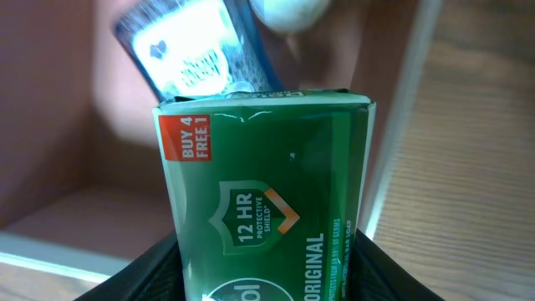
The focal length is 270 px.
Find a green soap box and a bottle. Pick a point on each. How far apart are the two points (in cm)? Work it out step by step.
Green soap box: pixel (263, 184), depth ≈ 6.5 cm
Bottle: pixel (188, 50), depth ≈ 14.4 cm
Gap across the image ≈ 7.3 cm
Depth gap = 14.4 - 6.5 = 7.9 cm
Distance = √(gap across the image² + depth gap²) = √(7.3² + 7.9²) = 10.8 cm
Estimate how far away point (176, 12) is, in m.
0.141
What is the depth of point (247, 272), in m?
0.071
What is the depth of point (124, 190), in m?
0.215
